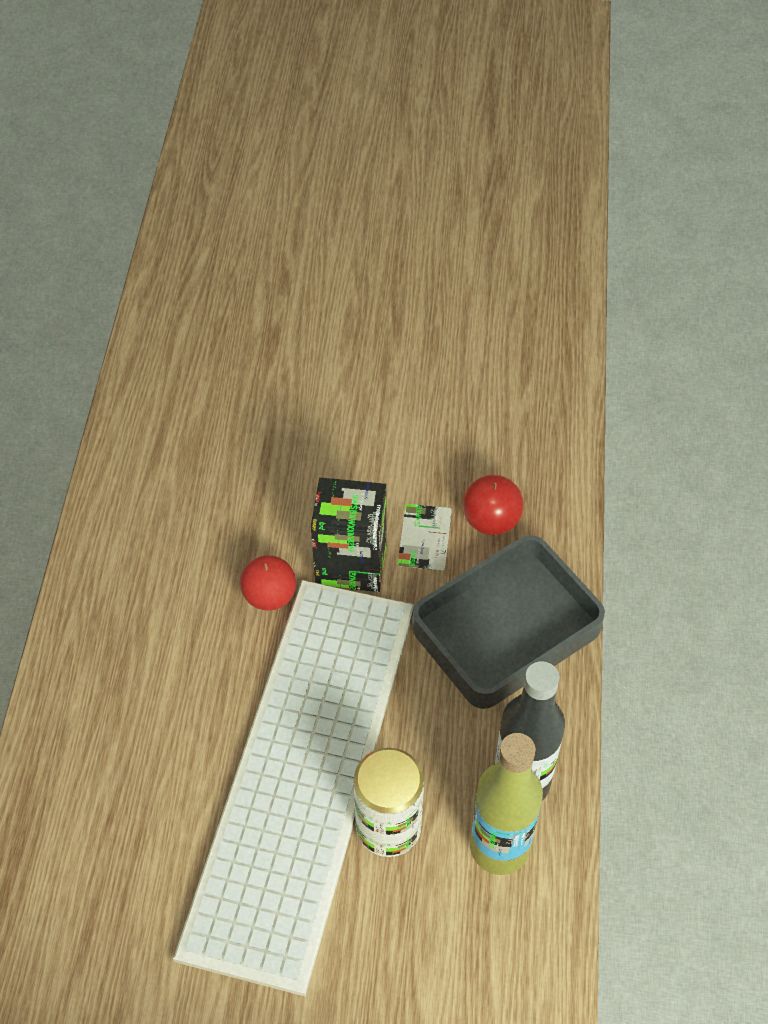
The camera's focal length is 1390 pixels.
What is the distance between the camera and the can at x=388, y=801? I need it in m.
1.29
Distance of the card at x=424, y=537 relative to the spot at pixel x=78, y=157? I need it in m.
1.84
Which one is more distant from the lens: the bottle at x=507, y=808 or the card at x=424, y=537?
card
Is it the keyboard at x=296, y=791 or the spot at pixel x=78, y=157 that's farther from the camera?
spot at pixel x=78, y=157
